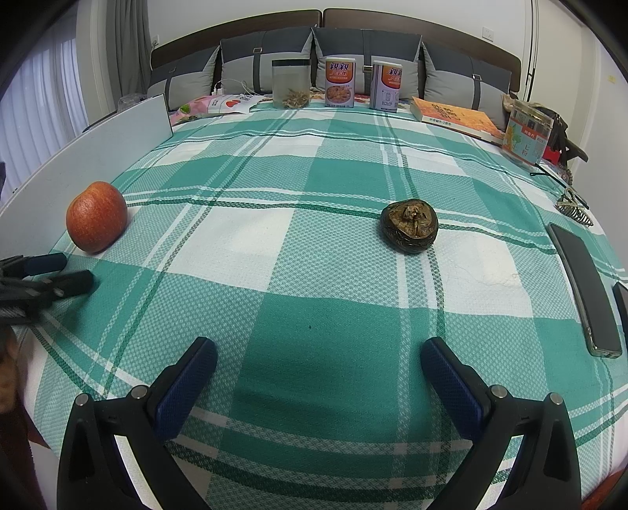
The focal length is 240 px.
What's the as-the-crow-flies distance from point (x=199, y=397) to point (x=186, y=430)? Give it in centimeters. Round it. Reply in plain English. About 2cm, straight-line.
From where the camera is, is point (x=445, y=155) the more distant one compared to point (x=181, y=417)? Yes.
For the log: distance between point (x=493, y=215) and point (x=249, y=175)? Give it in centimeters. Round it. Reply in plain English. Around 24cm, point to point.
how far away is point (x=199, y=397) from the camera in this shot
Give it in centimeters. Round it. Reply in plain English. Its depth is about 9cm.
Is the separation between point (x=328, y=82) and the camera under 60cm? Yes.
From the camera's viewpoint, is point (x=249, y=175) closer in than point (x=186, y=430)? No.
